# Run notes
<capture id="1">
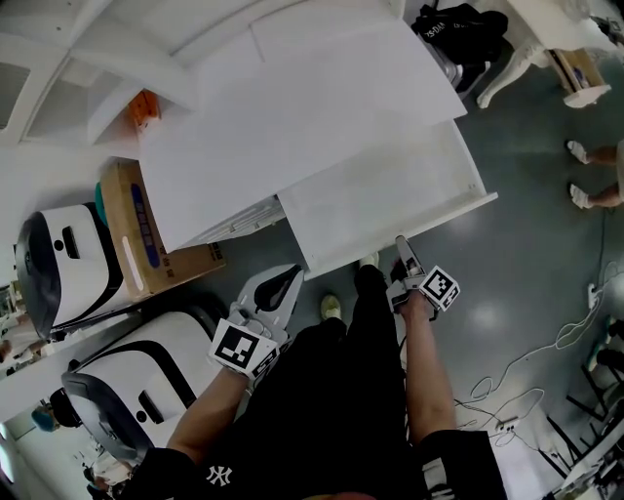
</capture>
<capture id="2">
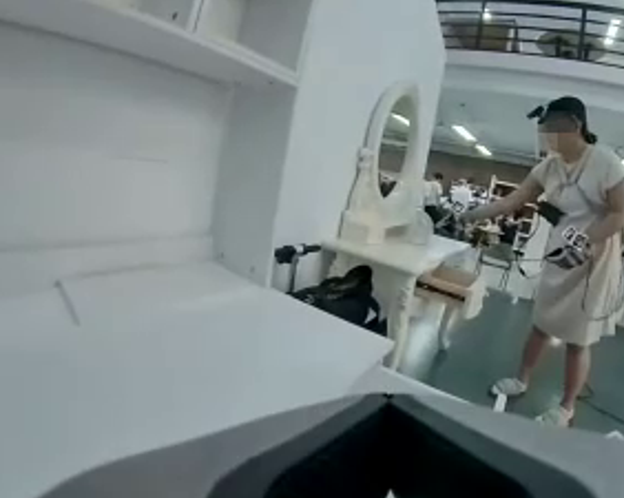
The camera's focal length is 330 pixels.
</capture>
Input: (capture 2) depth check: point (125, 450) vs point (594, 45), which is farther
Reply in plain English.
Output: Out of point (125, 450) and point (594, 45), the one further from the camera is point (594, 45).
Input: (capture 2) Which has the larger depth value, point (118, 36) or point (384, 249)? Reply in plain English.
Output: Of the two, point (118, 36) and point (384, 249), the farther is point (384, 249).
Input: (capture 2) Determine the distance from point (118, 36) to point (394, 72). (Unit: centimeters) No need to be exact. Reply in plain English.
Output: The distance separating point (118, 36) and point (394, 72) is roughly 134 centimeters.
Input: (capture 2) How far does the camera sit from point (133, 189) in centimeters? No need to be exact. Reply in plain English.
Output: Measured from the camera, point (133, 189) is 76 centimeters away.
